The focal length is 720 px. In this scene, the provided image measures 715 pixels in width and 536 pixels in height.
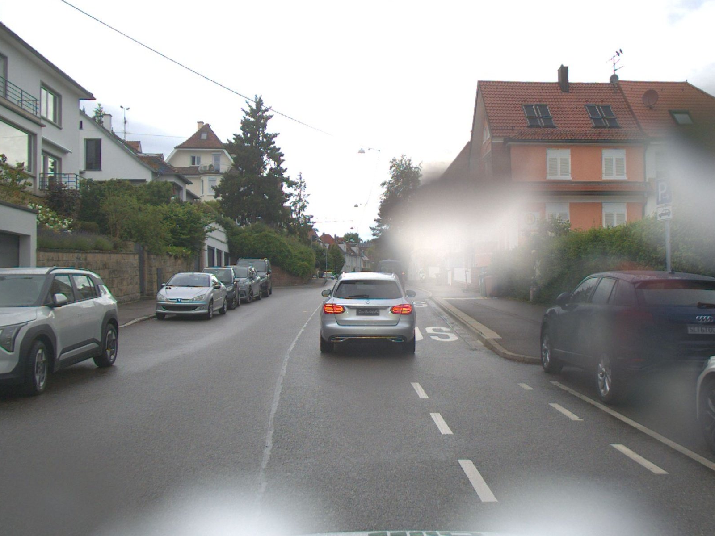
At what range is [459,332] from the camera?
17.8 m

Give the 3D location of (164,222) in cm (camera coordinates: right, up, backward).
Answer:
(-1058, 239, -4010)

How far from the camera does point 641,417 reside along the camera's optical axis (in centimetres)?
740

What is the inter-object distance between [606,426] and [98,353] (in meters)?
7.97

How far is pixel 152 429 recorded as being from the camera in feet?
22.9

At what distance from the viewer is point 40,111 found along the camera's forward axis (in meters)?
35.0

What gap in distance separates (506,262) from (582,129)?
15896mm

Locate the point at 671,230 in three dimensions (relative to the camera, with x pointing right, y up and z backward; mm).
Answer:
(6320, 724, -14272)

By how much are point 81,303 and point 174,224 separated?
29.4 metres

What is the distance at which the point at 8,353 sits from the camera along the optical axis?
883 centimetres

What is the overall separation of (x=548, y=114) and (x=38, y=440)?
41.5 metres

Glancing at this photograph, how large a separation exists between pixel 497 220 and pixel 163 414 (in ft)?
127

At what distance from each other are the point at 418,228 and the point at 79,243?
54264mm

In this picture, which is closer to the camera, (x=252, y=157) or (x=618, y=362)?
(x=618, y=362)

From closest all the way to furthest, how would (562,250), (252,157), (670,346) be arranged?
(670,346) → (562,250) → (252,157)

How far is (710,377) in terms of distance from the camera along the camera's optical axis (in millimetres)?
6185

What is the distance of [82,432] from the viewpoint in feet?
23.0

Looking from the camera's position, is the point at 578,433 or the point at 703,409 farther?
the point at 578,433

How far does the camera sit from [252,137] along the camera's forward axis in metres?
60.5

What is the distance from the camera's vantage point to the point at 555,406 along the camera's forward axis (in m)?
8.08

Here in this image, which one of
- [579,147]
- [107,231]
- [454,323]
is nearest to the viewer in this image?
[454,323]

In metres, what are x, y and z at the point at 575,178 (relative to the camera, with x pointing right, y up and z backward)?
(12.88, 5.02, -42.17)

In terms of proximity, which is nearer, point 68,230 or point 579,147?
point 68,230
